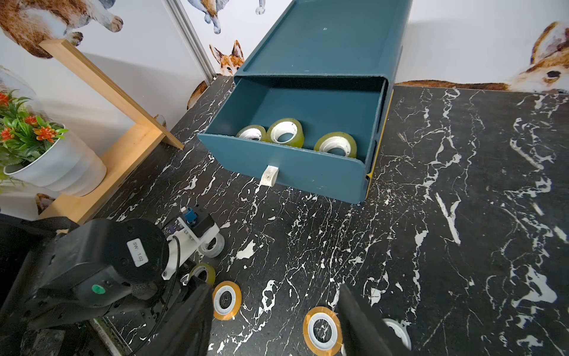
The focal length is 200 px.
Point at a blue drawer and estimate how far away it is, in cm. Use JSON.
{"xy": [292, 172], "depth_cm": 20.9}
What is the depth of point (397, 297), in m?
0.278
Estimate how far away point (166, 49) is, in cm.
66.0
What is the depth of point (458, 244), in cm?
29.0
